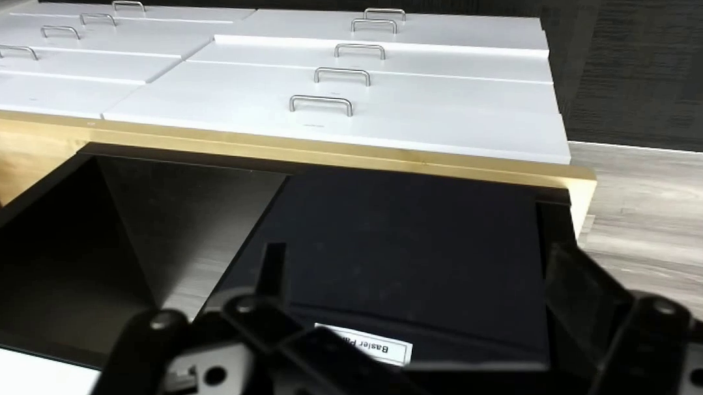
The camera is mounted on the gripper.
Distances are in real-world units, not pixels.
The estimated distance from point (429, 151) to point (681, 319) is 62.9 centimetres.
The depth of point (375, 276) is 49.8 centimetres.
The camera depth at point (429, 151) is 73.4 centimetres.
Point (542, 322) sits 44.7 centimetres from the camera.
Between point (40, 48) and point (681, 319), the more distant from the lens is point (40, 48).
